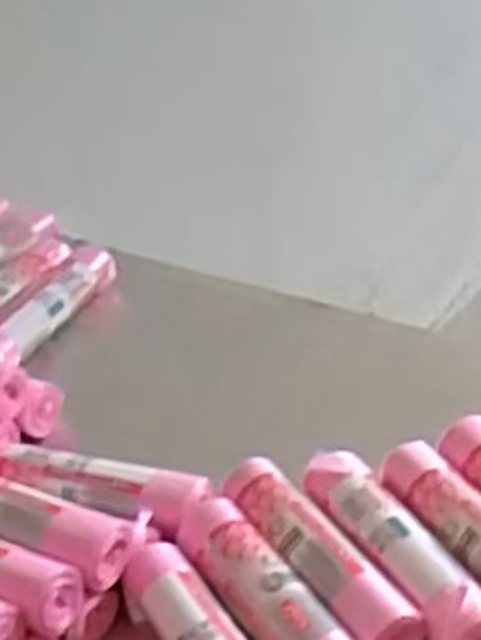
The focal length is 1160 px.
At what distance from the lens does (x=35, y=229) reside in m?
0.783

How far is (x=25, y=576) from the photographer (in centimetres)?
45.1

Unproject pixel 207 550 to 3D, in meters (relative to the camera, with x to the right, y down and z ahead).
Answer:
(-0.014, 0.098, 0.487)

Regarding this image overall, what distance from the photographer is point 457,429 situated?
53.4 cm

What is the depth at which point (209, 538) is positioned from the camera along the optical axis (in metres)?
0.489

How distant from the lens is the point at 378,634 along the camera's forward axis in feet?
1.419

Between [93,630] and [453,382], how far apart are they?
9.07 inches

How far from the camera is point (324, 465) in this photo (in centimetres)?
51.9

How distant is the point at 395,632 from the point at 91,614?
0.129m

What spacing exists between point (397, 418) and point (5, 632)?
268 mm

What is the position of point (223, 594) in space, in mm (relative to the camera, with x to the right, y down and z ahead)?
(-7, 112, 465)

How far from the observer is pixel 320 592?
456 millimetres

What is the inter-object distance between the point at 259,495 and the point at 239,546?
3.6cm

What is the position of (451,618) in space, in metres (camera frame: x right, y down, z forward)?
(0.081, 0.115, 0.439)

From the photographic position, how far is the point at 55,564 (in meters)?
0.459

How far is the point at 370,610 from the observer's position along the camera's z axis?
44.0 centimetres

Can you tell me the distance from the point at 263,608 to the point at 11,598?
98 millimetres
